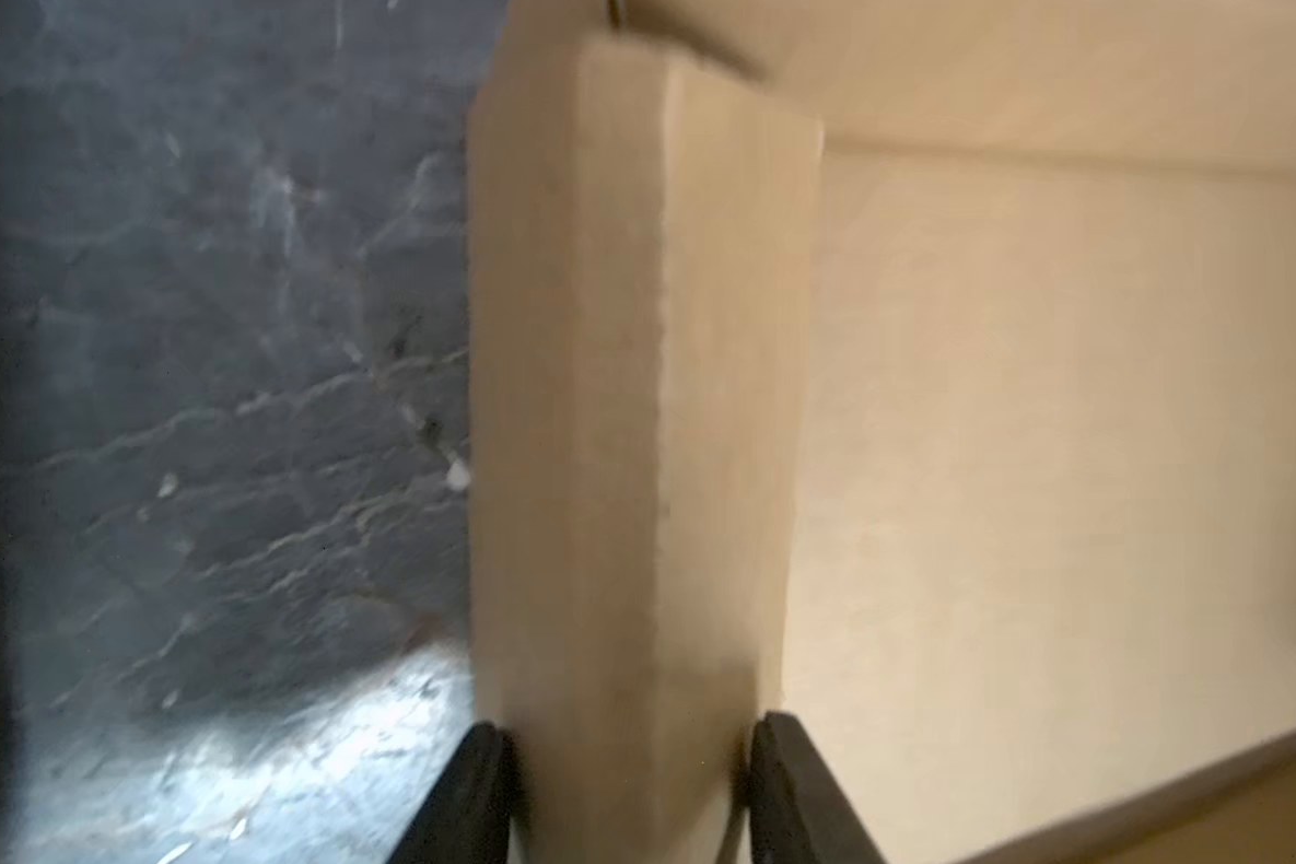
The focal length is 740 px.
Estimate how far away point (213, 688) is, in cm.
10.1
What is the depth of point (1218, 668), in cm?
18.4
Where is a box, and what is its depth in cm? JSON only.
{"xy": [1075, 310], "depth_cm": 14.6}
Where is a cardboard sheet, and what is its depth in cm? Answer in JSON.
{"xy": [1119, 360], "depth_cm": 15.2}
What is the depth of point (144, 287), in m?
0.091
